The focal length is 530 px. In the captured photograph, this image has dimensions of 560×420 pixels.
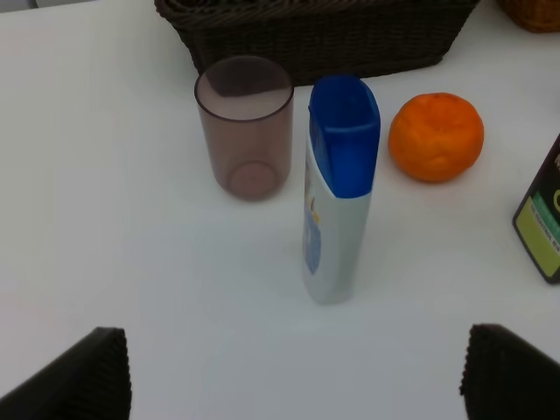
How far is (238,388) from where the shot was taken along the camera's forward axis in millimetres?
350

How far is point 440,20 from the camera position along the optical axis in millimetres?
481

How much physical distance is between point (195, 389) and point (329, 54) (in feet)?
1.025

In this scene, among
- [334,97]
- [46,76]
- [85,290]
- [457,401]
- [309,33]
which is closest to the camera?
[334,97]

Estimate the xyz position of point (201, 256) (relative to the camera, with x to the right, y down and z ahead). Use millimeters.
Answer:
(-60, 38, 408)

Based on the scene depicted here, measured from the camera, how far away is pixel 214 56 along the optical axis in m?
0.465

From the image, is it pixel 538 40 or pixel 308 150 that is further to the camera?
pixel 538 40

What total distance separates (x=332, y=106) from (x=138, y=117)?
0.280m

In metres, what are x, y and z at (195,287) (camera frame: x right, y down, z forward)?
(-0.062, 0.059, 0.392)

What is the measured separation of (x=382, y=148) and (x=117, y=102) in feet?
0.823

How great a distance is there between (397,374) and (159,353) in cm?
16.0

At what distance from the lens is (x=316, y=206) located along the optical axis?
30.1 centimetres

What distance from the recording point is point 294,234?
41.9 centimetres

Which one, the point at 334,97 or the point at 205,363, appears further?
the point at 205,363

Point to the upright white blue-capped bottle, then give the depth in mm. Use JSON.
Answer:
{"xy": [340, 187], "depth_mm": 270}

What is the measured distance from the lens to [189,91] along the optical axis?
514 millimetres

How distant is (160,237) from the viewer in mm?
418

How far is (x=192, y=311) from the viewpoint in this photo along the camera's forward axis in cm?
38.1
